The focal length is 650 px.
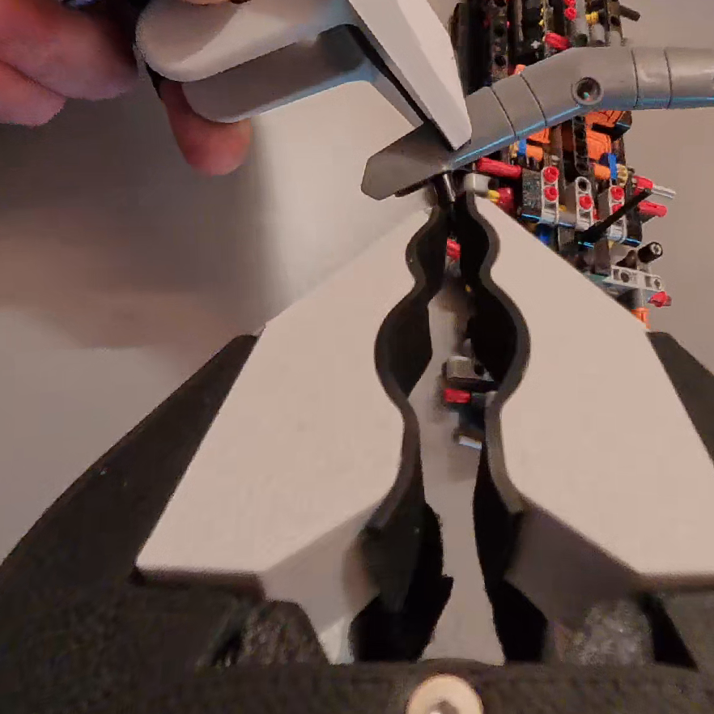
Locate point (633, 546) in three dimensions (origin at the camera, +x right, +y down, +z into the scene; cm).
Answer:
(2.8, 1.9, 6.6)

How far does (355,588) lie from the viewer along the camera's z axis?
7.6cm

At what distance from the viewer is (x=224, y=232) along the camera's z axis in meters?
0.231

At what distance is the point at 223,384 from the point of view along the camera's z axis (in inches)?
3.54

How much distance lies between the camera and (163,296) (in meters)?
0.221

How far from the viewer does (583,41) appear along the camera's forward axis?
0.234 m

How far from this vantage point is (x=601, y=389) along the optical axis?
3.23 inches

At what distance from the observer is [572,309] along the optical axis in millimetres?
95

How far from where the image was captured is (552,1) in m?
0.275

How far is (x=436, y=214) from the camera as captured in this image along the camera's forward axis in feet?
0.396
